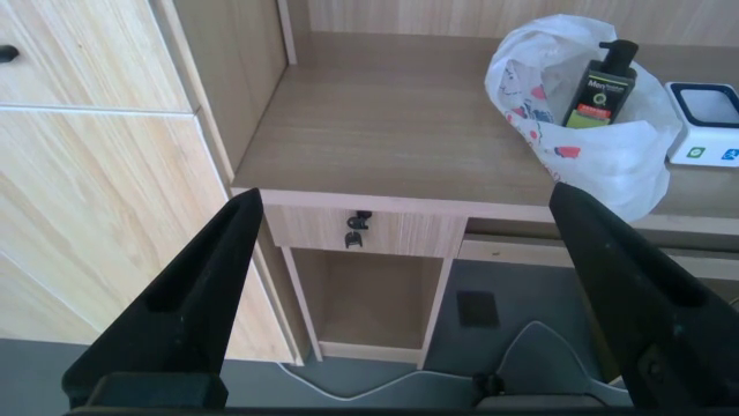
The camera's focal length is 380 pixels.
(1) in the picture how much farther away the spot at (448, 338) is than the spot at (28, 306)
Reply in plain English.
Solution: 24.5 centimetres farther.
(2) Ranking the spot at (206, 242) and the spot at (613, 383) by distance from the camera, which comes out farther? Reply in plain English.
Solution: The spot at (613, 383) lies farther out.
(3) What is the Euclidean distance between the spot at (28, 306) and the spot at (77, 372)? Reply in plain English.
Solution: Roughly 100.9 centimetres in a straight line.
